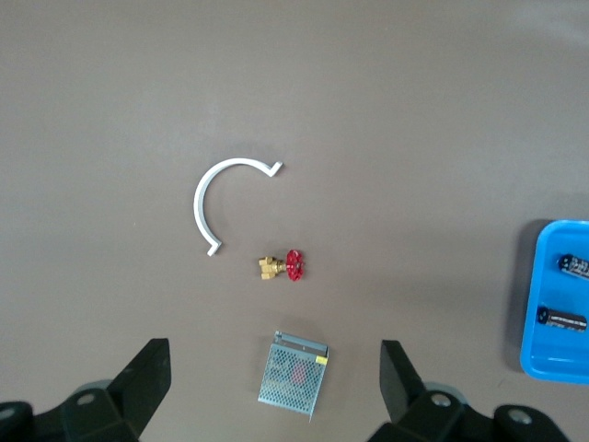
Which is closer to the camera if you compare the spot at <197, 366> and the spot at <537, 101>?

spot at <537, 101>

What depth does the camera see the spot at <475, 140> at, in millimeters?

575

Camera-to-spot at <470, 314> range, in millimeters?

608

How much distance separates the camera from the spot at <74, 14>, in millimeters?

611

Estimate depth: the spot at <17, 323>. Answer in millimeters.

687

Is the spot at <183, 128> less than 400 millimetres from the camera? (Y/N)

N

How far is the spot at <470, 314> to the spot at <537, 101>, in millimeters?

362

